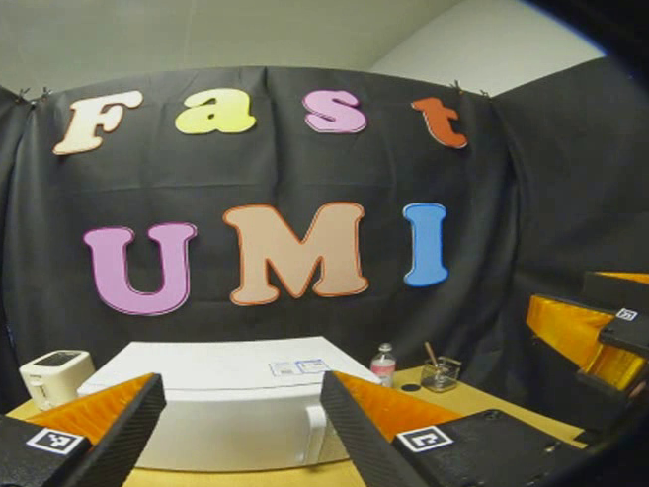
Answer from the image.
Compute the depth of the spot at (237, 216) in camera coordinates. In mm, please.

Close to 683 millimetres.

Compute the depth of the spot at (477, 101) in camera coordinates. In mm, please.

Close to 862 millimetres.

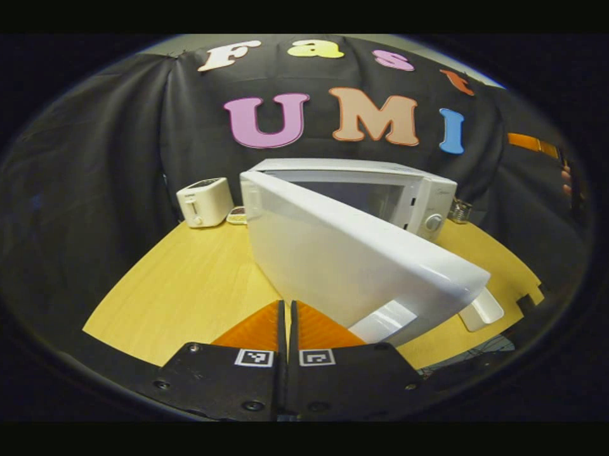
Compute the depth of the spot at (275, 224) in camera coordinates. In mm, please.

Close to 250 millimetres.

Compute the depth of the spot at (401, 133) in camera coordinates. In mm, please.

Close to 629 millimetres.

